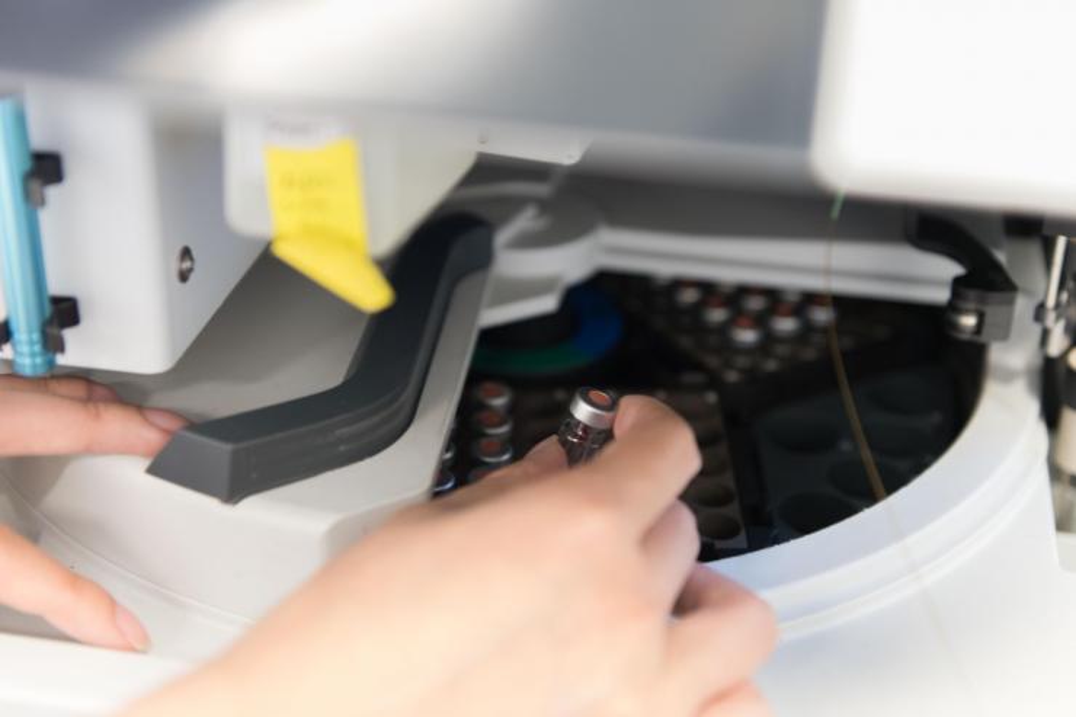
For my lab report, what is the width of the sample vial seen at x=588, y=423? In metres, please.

About 0.013 m

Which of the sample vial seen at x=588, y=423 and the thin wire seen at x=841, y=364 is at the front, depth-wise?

The sample vial

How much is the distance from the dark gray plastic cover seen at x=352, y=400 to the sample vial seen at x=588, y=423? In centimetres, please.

About 8.0 cm

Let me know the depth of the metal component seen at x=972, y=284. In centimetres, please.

About 64.2 cm

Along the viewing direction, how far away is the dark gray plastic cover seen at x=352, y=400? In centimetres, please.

About 56.6 cm

